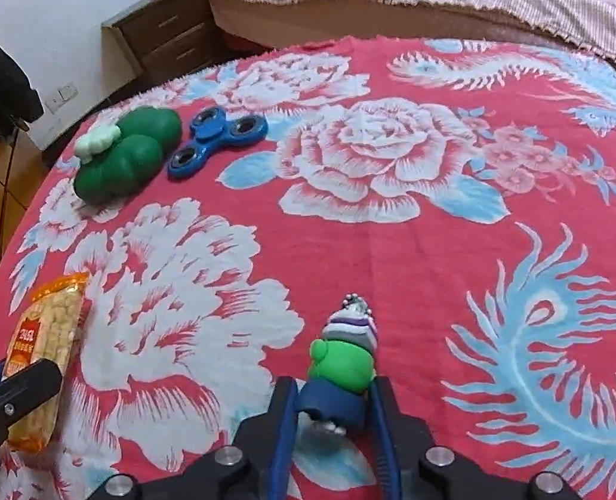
point <438, 341> z distance from camera (mm): 130
distance point <79, 139> to point <438, 341> (mm): 267
distance from camera to point <169, 360> (mm): 153
farther from lens, point <120, 120> or point <443, 372>: point <120, 120>
point <120, 120> to point <216, 90> dist (mm): 88
